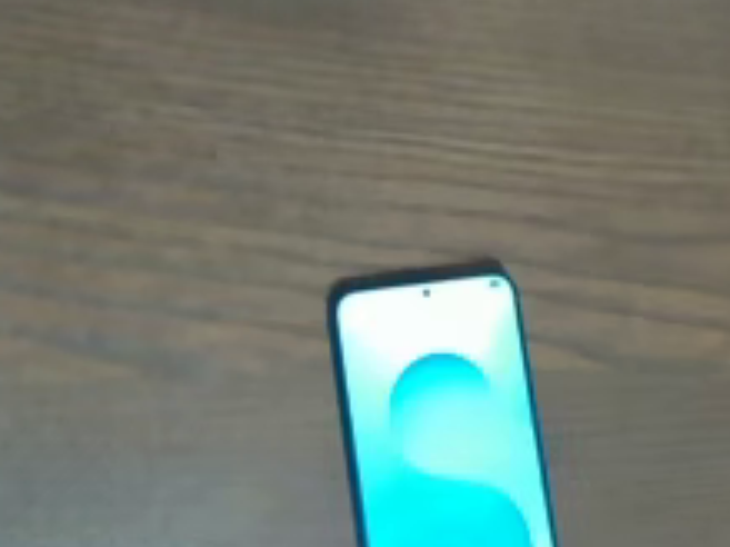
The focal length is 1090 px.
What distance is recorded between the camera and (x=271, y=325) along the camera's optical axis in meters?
0.401

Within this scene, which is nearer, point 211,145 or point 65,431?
point 65,431

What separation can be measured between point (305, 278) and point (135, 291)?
62mm

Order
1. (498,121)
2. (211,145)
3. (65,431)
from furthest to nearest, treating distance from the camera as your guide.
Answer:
1. (498,121)
2. (211,145)
3. (65,431)

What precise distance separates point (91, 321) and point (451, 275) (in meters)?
0.136

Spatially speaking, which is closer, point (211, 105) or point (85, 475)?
point (85, 475)

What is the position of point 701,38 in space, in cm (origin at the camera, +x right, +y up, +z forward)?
(15.5, 10.8, 48.2)

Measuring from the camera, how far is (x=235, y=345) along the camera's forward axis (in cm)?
39.6

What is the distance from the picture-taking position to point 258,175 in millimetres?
407

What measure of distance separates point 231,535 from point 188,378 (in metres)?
0.056

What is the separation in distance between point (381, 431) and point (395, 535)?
1.44 inches

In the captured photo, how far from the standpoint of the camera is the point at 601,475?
0.436m

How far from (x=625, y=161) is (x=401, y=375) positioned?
5.53 inches

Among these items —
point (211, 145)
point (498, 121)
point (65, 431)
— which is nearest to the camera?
point (65, 431)

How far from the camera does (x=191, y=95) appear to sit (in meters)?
0.402

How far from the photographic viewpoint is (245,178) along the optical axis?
0.405 meters

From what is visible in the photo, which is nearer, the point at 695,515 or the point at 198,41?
the point at 198,41

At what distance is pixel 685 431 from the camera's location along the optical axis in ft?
1.478

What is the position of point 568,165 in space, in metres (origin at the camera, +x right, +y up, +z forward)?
(0.086, 0.046, 0.450)

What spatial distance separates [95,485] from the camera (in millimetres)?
375

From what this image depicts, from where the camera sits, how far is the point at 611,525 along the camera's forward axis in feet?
1.423

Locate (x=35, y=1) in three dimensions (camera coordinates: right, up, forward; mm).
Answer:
(-118, 97, 388)

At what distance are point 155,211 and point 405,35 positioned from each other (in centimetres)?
12.4
